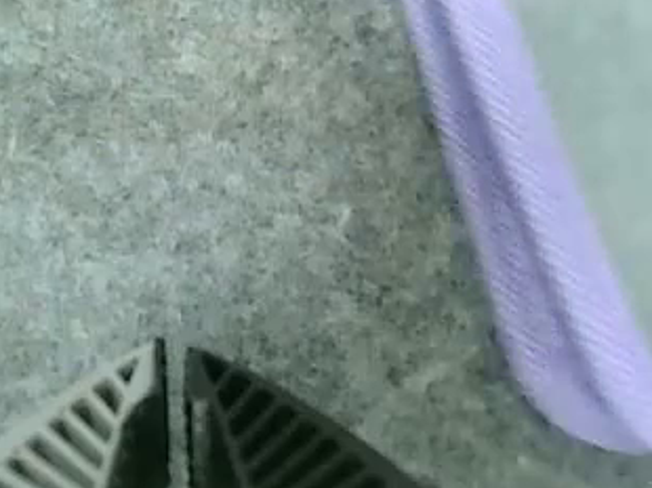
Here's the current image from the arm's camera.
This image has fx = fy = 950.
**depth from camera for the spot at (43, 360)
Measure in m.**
0.145

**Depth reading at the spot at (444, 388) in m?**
0.163

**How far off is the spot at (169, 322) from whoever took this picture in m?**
0.152

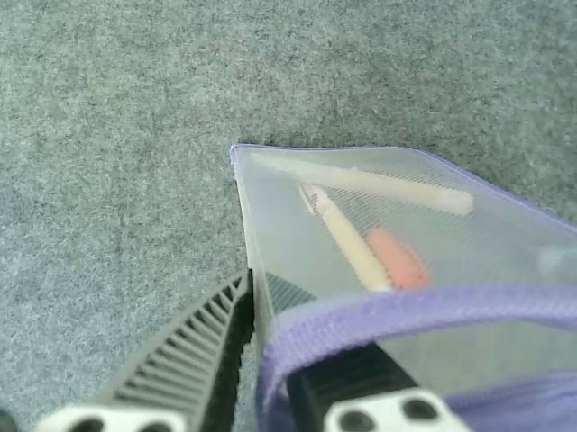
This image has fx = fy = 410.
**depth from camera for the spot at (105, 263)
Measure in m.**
0.271

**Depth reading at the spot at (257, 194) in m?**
0.255

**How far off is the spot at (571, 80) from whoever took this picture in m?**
0.301

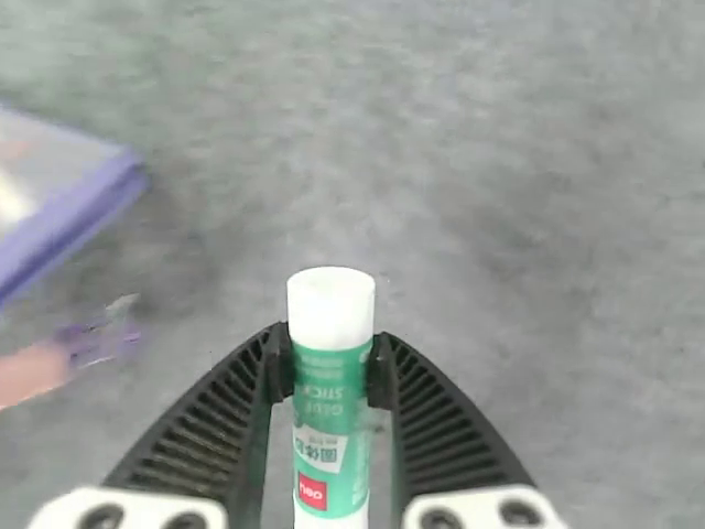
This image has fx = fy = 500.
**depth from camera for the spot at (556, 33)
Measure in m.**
0.314

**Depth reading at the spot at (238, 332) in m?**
0.286

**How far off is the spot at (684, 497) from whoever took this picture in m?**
0.318

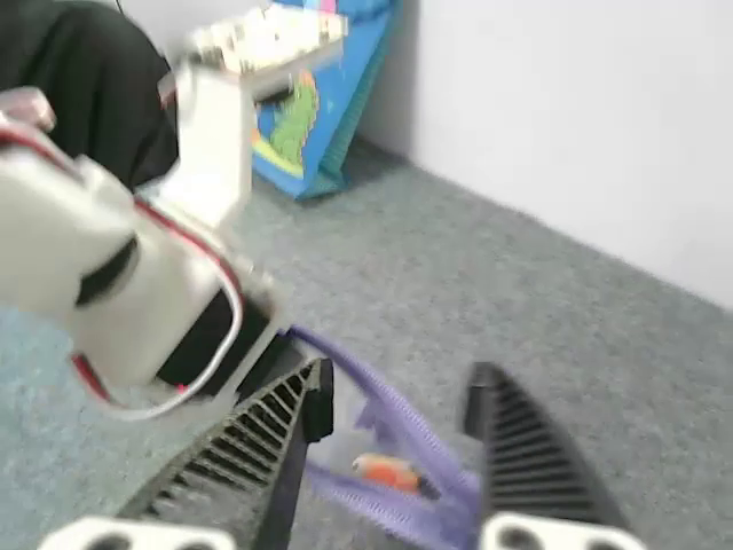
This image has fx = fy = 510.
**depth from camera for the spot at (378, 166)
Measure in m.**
0.660

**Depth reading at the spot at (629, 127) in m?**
0.454

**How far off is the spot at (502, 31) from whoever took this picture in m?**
0.494

